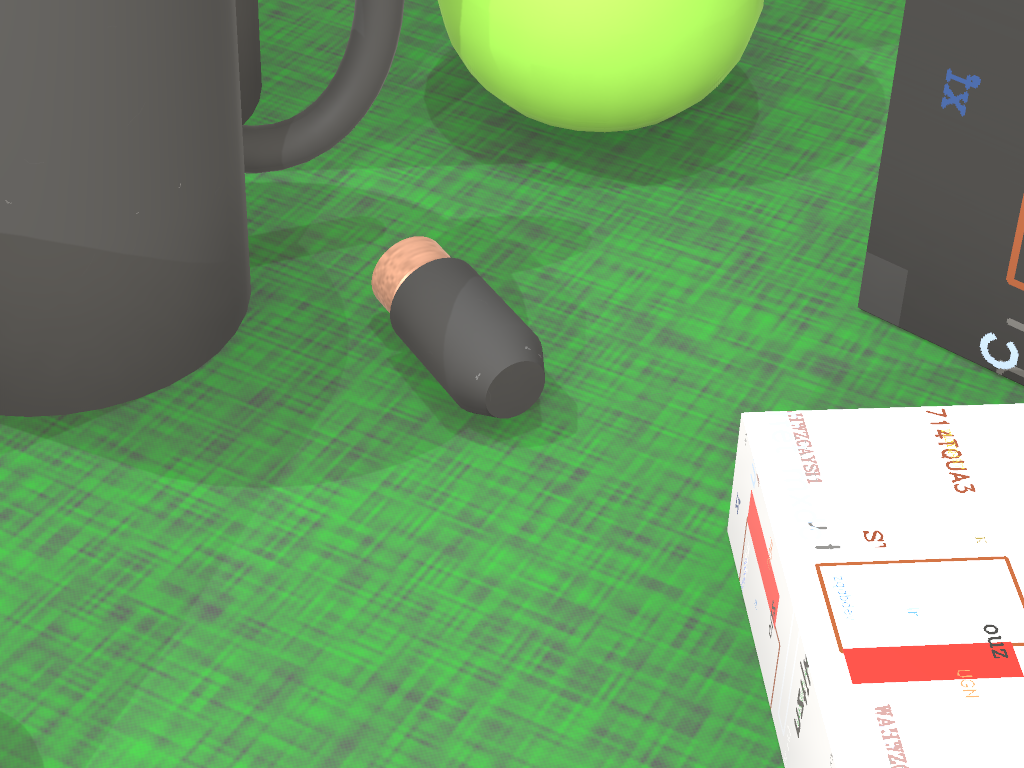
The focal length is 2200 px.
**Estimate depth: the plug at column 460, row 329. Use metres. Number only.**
0.423

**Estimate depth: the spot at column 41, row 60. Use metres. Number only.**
0.381

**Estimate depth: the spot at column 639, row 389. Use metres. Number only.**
0.440

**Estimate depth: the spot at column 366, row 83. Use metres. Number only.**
0.453

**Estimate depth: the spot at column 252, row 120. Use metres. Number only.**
0.516

